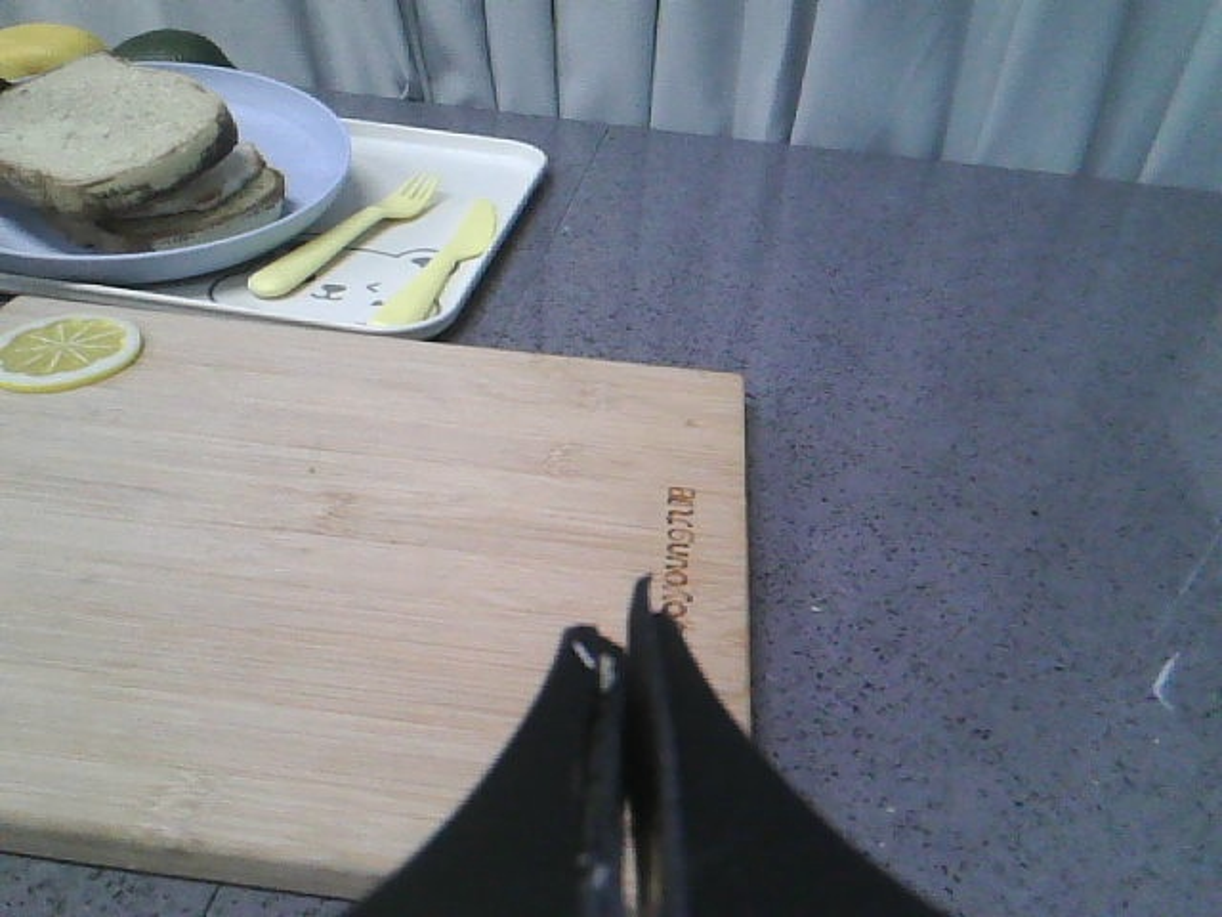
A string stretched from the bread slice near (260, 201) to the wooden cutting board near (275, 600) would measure 276mm.
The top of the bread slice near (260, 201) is 33mm above the work surface.
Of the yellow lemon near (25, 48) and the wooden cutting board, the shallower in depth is the wooden cutting board.
